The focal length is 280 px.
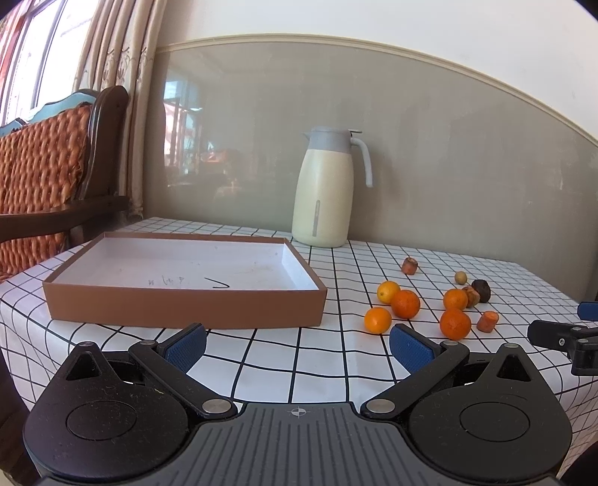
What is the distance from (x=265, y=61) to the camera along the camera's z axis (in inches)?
24.76

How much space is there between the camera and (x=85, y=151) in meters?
0.55

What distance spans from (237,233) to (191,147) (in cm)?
30.9

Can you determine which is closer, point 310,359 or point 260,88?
point 310,359

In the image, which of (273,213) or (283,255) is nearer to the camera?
(283,255)

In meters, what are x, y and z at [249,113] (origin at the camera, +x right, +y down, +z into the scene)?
(-0.133, -0.392, 0.677)

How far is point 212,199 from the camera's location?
75.3 centimetres

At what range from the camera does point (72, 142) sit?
53.3cm

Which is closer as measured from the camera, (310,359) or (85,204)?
(310,359)

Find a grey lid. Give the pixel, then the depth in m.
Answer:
(330, 140), 0.563 m

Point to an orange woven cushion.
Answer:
(41, 180)

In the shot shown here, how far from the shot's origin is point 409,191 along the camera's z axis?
2.306 ft

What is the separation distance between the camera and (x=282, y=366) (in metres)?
0.24

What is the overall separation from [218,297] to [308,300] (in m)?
0.10

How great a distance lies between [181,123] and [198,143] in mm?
90

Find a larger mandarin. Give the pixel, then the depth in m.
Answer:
(455, 323), 0.288 m

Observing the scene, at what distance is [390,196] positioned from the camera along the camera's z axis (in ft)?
2.33

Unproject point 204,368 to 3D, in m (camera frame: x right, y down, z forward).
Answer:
(-0.083, 0.096, 0.222)

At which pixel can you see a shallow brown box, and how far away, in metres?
(187, 279), 0.382 metres

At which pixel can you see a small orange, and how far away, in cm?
[378,320], 29.9 cm

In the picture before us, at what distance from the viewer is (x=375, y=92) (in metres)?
0.63

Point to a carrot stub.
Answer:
[487, 322]

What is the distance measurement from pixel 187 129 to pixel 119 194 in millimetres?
283
